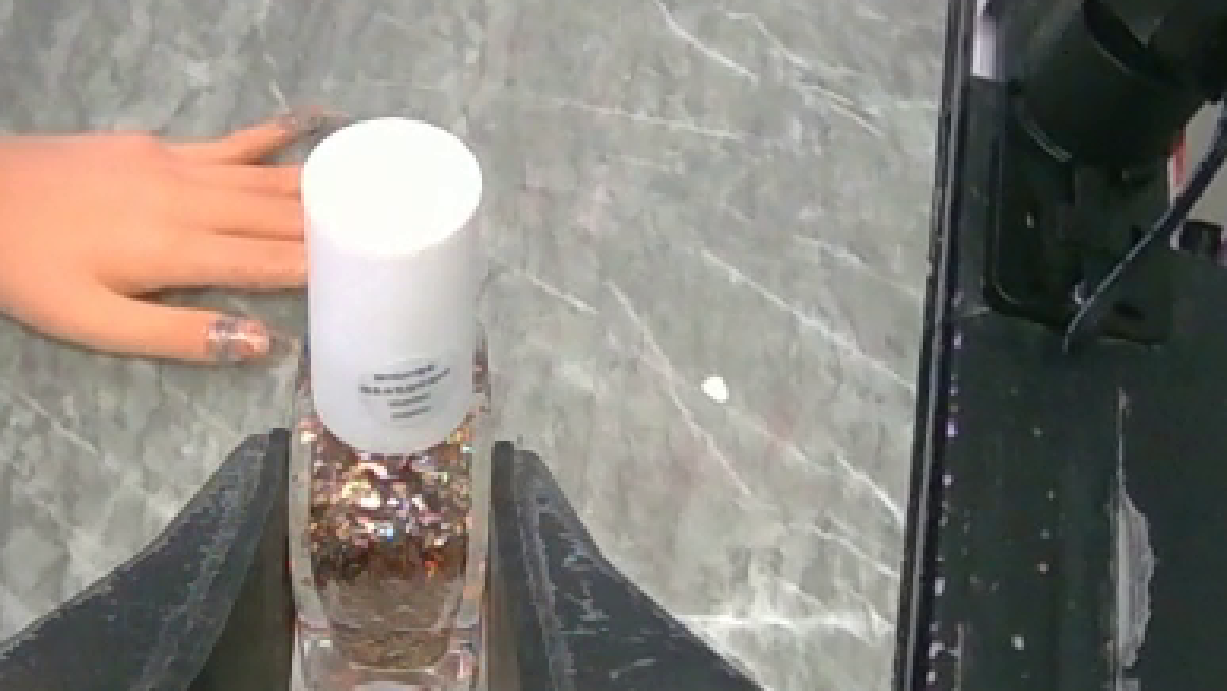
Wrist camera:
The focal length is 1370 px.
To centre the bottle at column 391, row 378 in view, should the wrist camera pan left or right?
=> left
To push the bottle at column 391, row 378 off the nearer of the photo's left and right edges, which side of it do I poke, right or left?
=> right
